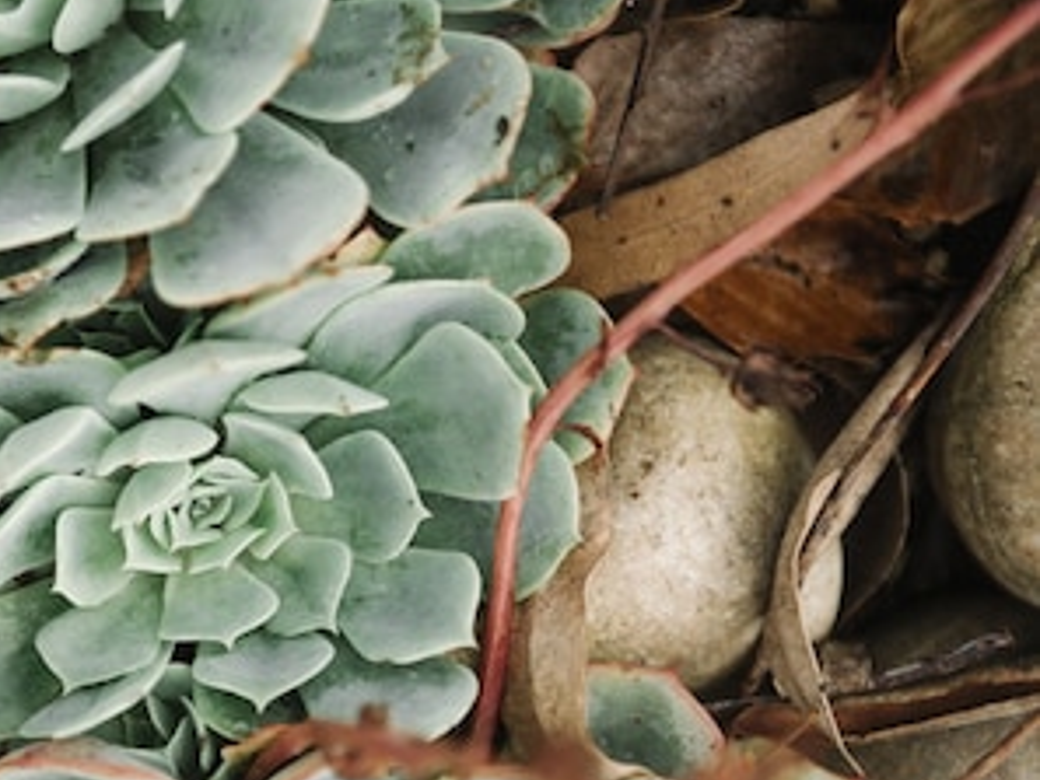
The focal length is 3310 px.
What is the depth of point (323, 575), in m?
0.390
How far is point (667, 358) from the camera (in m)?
0.431
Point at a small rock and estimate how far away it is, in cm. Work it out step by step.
Pixel: (698, 522)
Edges: (691, 687), (705, 362)
Size in the image = √((705 - 691)² + (687 - 362)²) = 325 px
Actual size ≈ 4.2 cm
Distance = focal length · actual size / size in the image = 3310 · 4.2 / 325 = 42.8 cm
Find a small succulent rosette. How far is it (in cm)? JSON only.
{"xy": [229, 505], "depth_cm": 38.9}
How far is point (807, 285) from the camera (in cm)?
43.4
